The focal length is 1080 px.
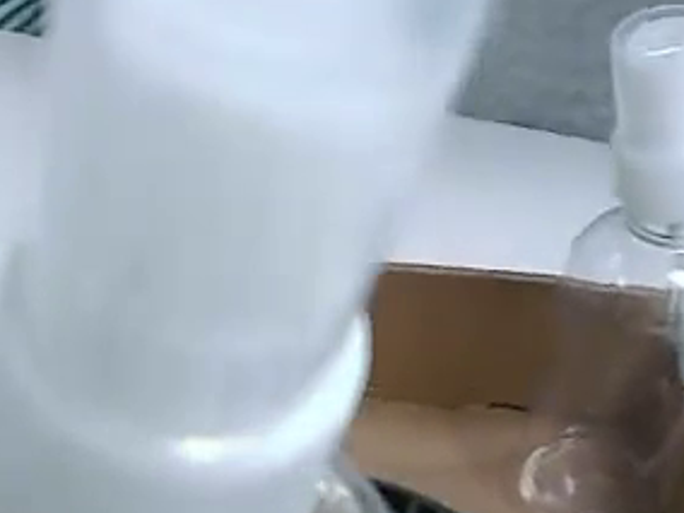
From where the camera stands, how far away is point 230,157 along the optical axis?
0.264 ft

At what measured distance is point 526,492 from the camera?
33.2 centimetres

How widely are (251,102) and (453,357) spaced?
26.4cm

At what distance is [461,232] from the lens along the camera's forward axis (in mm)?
442

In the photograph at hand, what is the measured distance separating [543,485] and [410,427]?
47mm

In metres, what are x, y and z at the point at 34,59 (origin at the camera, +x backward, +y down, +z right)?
(-0.543, -0.100, -0.154)

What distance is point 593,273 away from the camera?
271 mm

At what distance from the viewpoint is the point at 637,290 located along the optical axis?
265 millimetres

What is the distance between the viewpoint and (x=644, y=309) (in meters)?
0.27

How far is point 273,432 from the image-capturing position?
0.10 m

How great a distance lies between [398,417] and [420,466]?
20mm

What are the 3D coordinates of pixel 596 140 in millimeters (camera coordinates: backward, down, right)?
(-480, -48, 106)

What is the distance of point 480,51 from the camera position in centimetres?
46.9

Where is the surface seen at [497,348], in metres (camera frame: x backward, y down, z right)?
(-0.332, 0.028, 0.046)

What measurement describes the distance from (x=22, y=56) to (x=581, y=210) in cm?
28.4

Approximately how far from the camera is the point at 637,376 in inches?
11.12

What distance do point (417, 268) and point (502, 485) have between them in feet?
0.24
